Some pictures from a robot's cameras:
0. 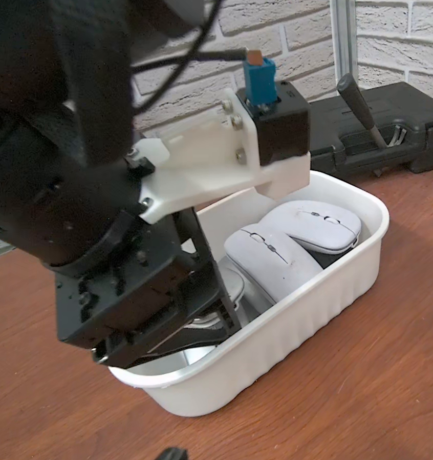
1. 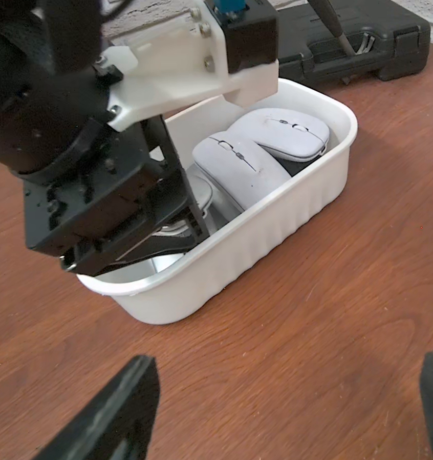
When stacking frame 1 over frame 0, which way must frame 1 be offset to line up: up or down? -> down
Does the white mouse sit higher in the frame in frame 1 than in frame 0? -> yes
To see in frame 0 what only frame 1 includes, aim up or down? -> down
